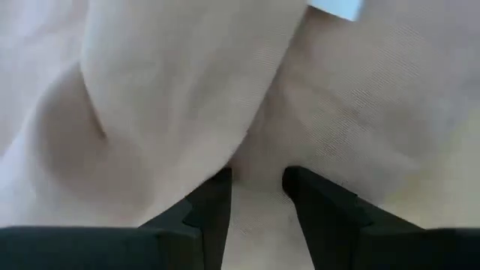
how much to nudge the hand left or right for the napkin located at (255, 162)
Left by 4 millimetres.

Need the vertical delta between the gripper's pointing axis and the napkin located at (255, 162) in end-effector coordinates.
Up by 9 millimetres.

